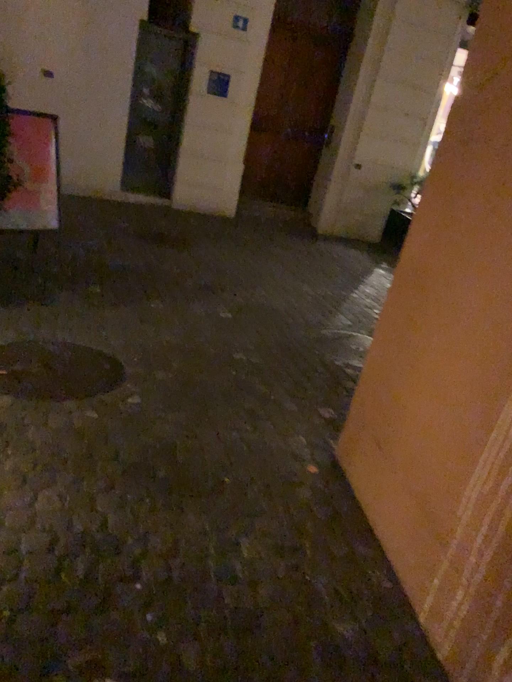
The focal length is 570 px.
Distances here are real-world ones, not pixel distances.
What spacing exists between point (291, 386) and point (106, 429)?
3.79 feet

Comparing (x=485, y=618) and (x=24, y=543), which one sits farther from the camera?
(x=24, y=543)

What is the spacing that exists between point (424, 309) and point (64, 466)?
143 cm

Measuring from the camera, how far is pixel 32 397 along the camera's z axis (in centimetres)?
253

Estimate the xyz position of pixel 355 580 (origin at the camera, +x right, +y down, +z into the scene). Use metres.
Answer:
(0.33, 0.82, 1.88)

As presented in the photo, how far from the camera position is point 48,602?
1.57 metres

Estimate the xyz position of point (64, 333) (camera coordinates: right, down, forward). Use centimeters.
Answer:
(-110, 0, 328)

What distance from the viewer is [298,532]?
2053 millimetres

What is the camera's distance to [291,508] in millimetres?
2168

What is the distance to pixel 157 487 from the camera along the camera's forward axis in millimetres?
2113

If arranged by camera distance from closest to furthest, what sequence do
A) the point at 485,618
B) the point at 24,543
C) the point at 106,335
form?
the point at 485,618 < the point at 24,543 < the point at 106,335

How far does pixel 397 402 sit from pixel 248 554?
76 centimetres

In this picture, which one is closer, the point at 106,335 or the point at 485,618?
the point at 485,618

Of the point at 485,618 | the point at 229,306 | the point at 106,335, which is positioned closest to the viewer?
the point at 485,618

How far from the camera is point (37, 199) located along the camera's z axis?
13.4 ft

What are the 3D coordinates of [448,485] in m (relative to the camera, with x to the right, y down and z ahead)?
(0.59, 0.46, 1.73)

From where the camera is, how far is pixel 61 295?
3865mm

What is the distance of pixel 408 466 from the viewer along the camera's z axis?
197cm

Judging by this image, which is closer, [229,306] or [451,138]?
[451,138]

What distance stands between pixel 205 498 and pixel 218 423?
559 mm

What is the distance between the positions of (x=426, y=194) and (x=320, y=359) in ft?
5.78

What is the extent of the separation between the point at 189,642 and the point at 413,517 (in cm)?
81

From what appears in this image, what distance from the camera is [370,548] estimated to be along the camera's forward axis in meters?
2.06
